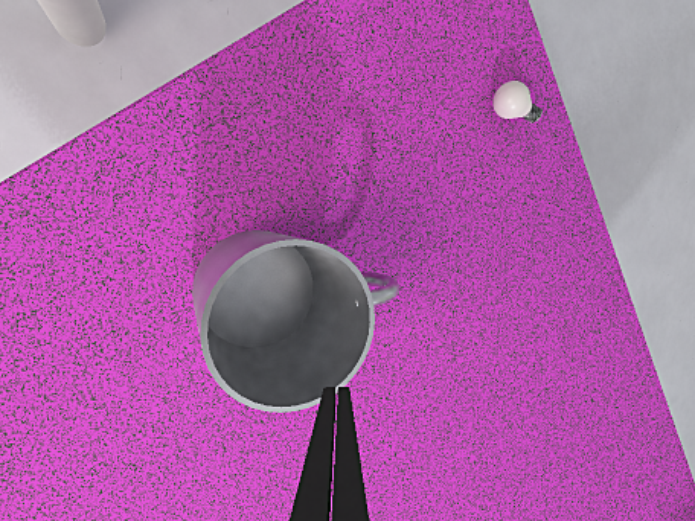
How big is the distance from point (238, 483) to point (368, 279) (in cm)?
19.3

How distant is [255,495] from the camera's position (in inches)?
12.19

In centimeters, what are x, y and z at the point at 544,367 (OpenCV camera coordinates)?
(21.8, 12.0, 42.4)

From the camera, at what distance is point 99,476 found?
26.4 cm

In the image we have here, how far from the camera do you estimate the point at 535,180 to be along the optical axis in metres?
0.387

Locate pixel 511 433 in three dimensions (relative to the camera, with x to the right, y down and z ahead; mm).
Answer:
(180, 190, 416)

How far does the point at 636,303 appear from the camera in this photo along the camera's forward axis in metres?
1.624

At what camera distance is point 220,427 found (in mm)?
293

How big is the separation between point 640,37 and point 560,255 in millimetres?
1525

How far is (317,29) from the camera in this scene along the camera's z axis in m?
0.291

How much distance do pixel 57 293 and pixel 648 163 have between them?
190.9 cm

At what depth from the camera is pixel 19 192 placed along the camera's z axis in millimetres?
234

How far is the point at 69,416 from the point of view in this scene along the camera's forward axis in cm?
25.4
